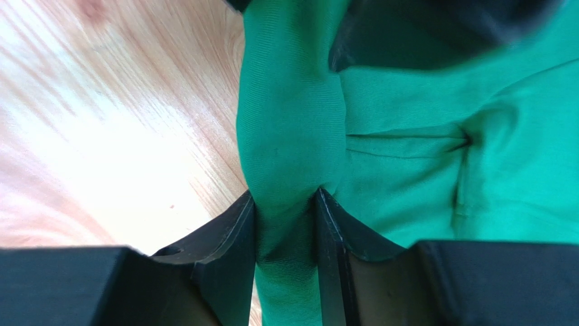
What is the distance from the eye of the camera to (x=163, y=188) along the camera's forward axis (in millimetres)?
151

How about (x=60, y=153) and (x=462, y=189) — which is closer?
(x=60, y=153)

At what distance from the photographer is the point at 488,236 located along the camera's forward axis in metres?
0.176

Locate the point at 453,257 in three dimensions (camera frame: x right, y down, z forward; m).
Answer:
(0.019, 0.011, 0.033)

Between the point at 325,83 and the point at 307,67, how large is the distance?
10 mm

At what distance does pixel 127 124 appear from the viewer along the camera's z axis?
5.61 inches

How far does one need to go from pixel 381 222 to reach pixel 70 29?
0.599 ft

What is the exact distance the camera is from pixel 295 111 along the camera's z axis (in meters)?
0.122

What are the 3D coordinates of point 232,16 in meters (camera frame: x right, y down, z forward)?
(-0.026, -0.070, 0.139)

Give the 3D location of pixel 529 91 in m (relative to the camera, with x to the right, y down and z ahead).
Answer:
(0.135, -0.039, 0.160)

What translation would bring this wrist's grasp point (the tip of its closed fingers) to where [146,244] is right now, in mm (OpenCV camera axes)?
(-74, 27, 6)

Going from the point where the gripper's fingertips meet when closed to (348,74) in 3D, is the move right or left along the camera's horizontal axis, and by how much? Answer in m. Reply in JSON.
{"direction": "right", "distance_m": 0.032}

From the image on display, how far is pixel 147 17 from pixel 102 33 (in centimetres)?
2.2

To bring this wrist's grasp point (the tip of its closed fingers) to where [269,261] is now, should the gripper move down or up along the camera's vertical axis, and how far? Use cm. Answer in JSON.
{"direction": "down", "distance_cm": 2.8}

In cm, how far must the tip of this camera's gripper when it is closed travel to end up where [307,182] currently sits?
2.4

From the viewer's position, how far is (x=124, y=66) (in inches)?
5.39

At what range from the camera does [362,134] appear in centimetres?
15.7

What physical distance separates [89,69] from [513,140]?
0.223 meters

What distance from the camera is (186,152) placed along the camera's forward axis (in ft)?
0.490

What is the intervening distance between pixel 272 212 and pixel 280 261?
23 mm

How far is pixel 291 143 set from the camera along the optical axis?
123 mm

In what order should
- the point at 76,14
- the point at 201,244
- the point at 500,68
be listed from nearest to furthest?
the point at 201,244 → the point at 76,14 → the point at 500,68

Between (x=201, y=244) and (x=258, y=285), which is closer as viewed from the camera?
(x=201, y=244)

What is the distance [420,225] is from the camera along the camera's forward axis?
17.0 centimetres

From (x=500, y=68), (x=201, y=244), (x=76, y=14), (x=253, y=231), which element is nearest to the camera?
(x=201, y=244)

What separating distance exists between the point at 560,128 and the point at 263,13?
18.1 centimetres

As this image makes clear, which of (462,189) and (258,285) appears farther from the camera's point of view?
(462,189)
